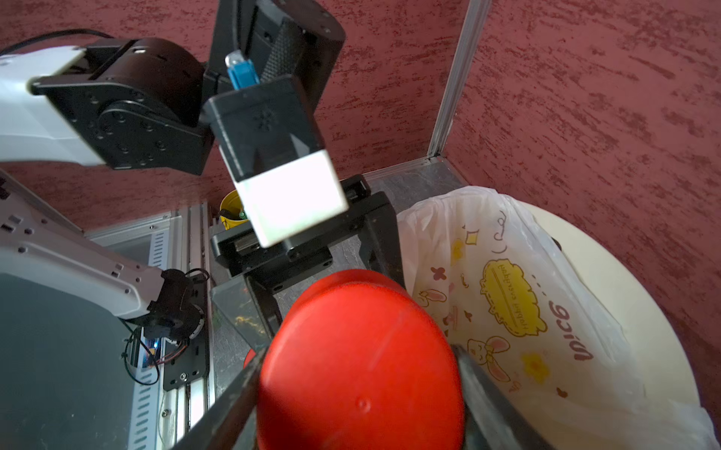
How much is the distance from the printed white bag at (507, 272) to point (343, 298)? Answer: Just about 12.9 inches.
